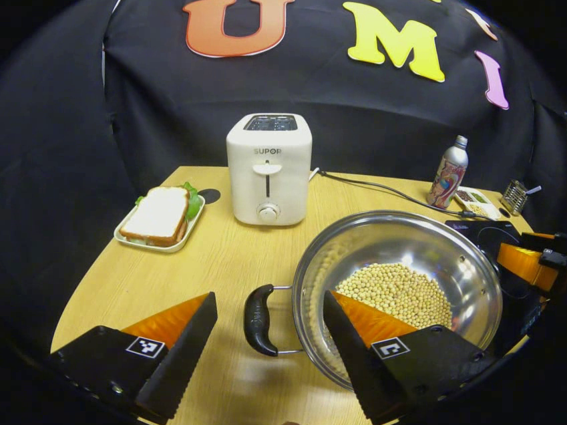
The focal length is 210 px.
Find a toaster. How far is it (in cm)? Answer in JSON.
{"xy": [270, 141], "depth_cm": 25.4}
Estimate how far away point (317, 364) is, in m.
0.113
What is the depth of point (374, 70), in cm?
42.2
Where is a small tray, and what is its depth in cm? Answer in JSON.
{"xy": [125, 241], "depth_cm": 26.2}
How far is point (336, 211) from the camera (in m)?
0.371
